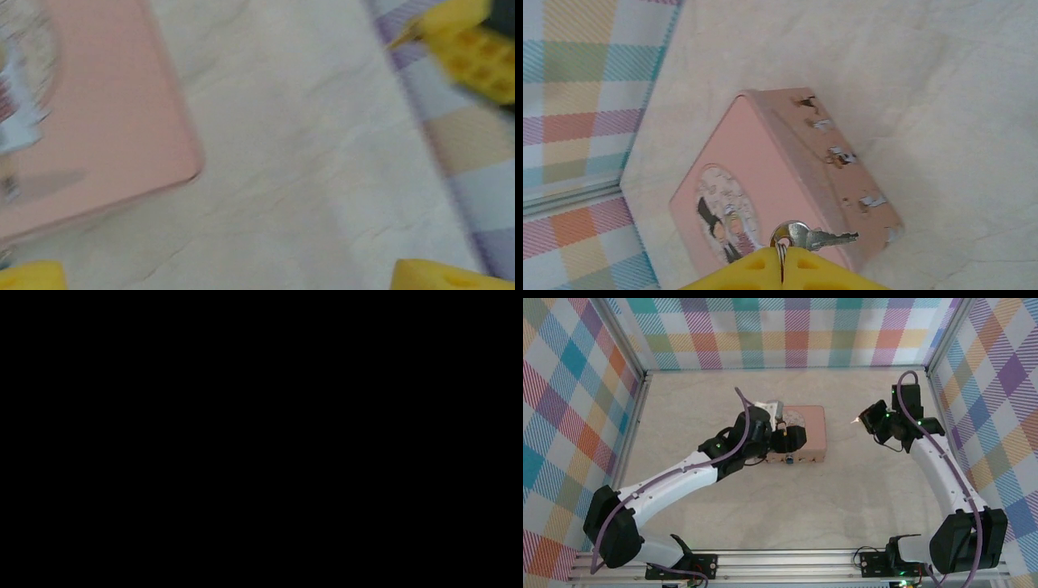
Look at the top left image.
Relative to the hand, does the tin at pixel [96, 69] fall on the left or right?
left
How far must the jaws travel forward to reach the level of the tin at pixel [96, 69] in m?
0.165
